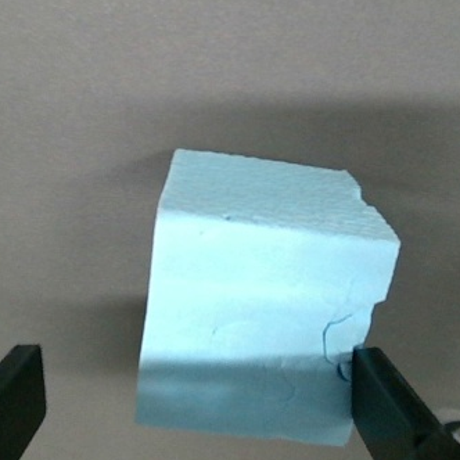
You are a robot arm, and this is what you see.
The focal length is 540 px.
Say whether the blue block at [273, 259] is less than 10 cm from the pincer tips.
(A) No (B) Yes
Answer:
B
